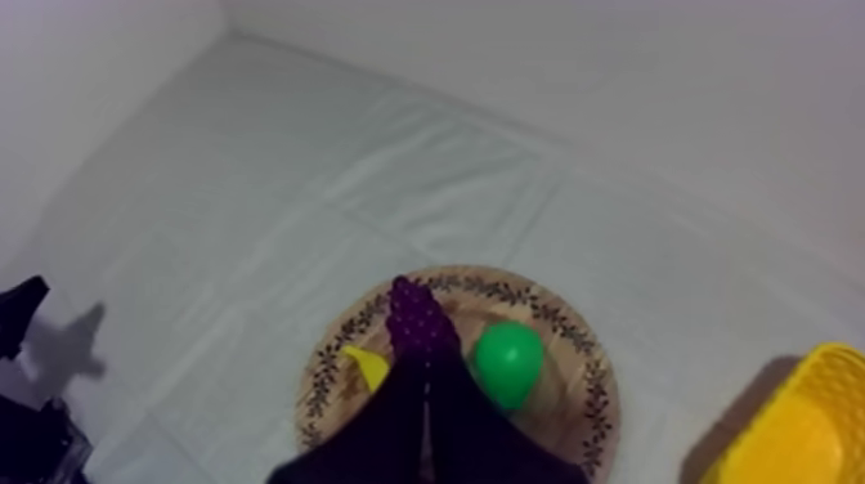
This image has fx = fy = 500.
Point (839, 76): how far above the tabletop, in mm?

222

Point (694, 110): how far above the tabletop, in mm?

111

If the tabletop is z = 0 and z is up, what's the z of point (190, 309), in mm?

0

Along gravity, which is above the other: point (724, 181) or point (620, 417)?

point (724, 181)

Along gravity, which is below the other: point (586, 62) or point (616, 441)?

point (616, 441)

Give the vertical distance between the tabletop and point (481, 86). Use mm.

31

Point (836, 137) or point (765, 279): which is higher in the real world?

point (836, 137)

